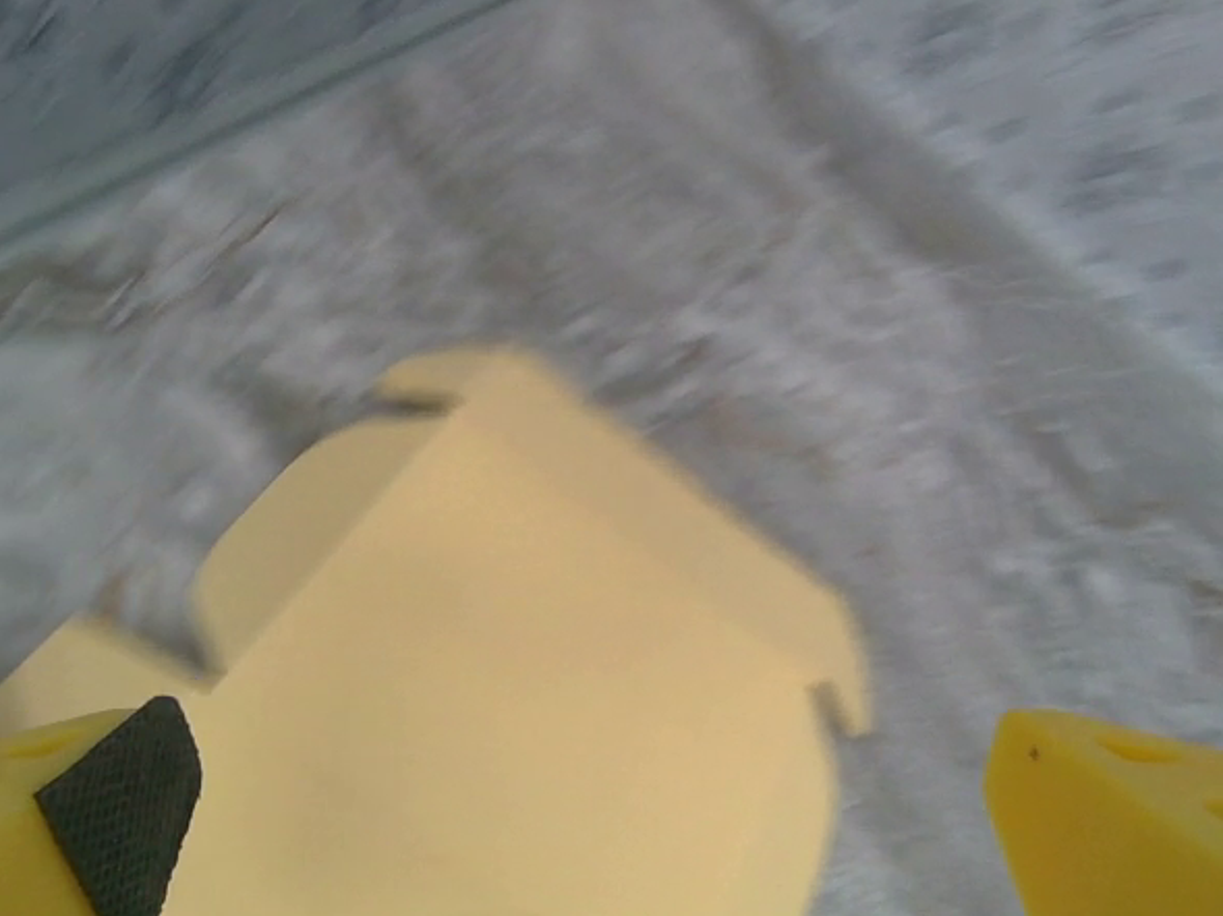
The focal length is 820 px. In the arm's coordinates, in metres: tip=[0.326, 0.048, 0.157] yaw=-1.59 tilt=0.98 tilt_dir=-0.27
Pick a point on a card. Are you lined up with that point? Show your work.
Card: at (519, 676)
Where the gripper would land if lowered straight down: (386, 824)
Error right in the image ≈ 0.035 m
Error up in the image ≈ 0.042 m
Image right, in the arm's axes = (cos(yaw), sin(yaw)) = (cos(-1.59), sin(-1.59)) = (-0.019, -1.000)
Image up, in the arm's axes = (-sin(yaw), cos(yaw)) = (1.000, -0.019)
Move = error right × image right + error up × image up = 0.035 × (-0.019, -1.000) + 0.042 × (1.000, -0.019) = (0.041, -0.036) m
Goal = tip + move = (0.326, 0.048) + (0.041, -0.036) = (0.367, 0.012) m
Distance to move = √(0.041² + (-0.036)²) = 0.055 m
Lined up (within 0.02 m)? 0.055 ≥ 0.02, so no
